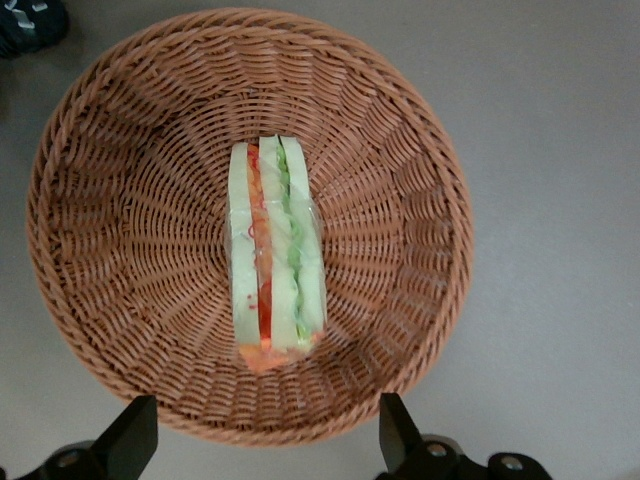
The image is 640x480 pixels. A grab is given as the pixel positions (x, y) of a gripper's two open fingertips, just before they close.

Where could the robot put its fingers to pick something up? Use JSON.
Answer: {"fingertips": [[217, 288], [337, 263]]}

